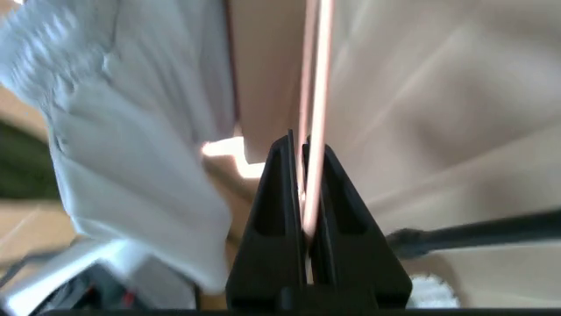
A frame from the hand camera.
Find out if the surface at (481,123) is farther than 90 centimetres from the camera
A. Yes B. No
B. No
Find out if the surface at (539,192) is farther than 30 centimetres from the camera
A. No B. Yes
B. Yes
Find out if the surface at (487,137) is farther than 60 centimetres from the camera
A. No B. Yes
A. No
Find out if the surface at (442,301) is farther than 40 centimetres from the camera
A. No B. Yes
B. Yes
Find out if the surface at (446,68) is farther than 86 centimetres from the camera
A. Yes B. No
B. No
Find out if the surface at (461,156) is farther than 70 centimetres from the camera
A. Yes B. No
B. No
